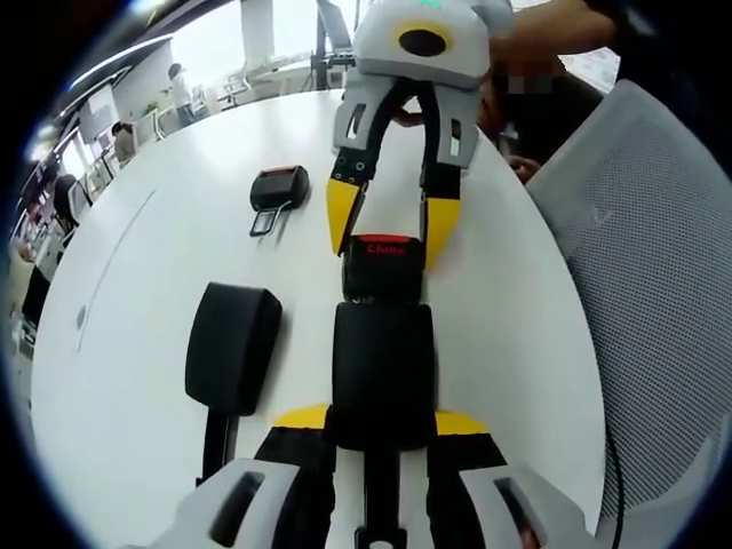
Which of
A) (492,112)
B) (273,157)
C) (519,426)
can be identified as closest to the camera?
(519,426)

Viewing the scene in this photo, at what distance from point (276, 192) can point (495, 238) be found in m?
0.201

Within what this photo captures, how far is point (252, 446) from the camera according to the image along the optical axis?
109 millimetres

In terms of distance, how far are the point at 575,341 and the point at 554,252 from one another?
3.72 inches

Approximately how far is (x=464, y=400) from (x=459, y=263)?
10.2 cm

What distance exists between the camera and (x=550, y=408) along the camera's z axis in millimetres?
123

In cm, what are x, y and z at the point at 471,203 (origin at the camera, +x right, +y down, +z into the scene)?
(9.6, -9.0, 22.0)

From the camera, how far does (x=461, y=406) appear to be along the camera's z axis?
0.128 m

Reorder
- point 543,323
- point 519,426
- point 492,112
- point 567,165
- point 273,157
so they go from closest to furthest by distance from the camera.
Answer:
point 519,426 < point 543,323 < point 567,165 < point 273,157 < point 492,112

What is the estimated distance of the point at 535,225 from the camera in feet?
0.694

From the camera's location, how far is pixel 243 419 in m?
0.118

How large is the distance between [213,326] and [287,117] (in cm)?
43.5

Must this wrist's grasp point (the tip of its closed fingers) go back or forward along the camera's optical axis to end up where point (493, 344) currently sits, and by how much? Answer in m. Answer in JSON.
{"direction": "forward", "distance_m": 0.032}

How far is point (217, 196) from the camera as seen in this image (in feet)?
0.733

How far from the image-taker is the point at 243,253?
0.591 feet

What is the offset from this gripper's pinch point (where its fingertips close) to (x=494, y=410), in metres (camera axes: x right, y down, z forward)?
(0.070, 0.016, 0.010)

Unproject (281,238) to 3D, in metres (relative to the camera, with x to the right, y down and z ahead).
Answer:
(-0.079, -0.044, 0.188)

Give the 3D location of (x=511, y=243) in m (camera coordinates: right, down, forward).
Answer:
(0.124, -0.045, 0.195)

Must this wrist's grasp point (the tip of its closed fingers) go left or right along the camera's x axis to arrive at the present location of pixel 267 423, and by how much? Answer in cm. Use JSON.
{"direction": "left", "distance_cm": 6.9}

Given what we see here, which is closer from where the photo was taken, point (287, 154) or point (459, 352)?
point (459, 352)

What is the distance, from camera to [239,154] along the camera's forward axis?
0.275 meters

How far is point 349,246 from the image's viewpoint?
153 millimetres

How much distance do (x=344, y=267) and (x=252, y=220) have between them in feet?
0.400

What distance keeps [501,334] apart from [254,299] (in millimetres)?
162

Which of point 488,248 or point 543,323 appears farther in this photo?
point 488,248

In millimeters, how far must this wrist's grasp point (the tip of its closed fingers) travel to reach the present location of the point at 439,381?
40
